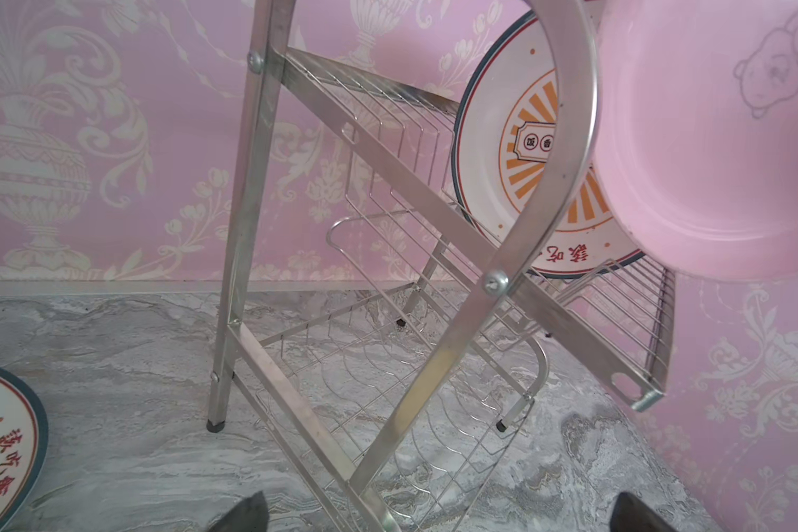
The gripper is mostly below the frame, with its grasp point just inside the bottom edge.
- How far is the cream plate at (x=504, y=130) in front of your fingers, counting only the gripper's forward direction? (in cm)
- Roughly 28.2 cm ahead of the tips.
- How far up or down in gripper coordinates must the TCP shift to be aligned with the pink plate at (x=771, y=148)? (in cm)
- It's 7.5 cm up in the gripper's frame.
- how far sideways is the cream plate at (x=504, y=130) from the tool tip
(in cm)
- About 5.7 cm to the right.
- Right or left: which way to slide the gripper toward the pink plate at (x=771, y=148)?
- Pretty sure it's right.
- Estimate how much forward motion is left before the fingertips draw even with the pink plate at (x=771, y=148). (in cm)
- The pink plate at (x=771, y=148) is 14.3 cm ahead.
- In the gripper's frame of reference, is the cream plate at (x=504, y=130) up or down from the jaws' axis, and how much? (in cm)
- You'd move 8.0 cm up.
